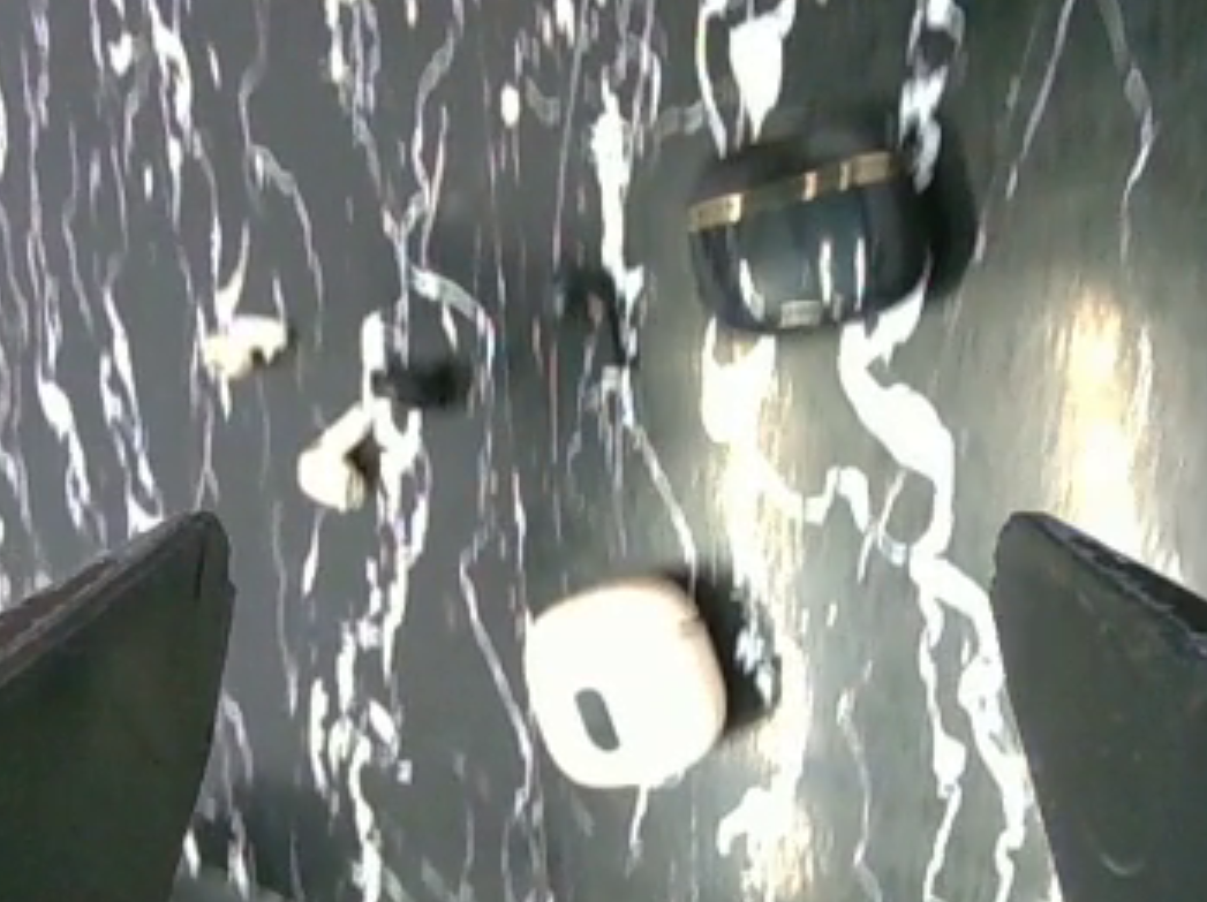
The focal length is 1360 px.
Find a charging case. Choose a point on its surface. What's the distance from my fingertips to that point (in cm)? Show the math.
Where the fingertips would meet: pixel (599, 533), depth ≈ 14.9 cm
Charging case: pixel (620, 661), depth ≈ 31.6 cm
Ahead = object depth - fingertip depth = 31.6 - 14.9 = 16.7 cm
Right of the fingertips ≈ 0.3 cm
Down from the fingertips ≈ 5.2 cm
Distance = sqrt(ahead^2 + right^2 + down^2) = sqrt(16.7^2 + 0.3^2 + 5.2^2) = 17.5 cm
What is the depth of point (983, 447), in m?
0.27
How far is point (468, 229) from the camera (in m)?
0.37
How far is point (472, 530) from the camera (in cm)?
38.3
